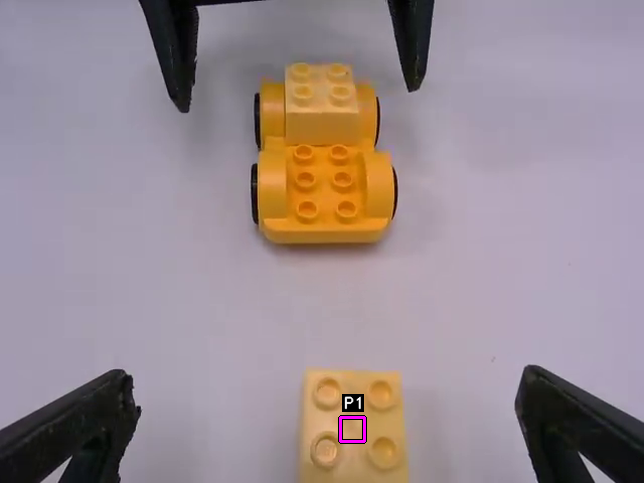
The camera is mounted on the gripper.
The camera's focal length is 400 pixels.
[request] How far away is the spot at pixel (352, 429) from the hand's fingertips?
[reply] 3.2cm
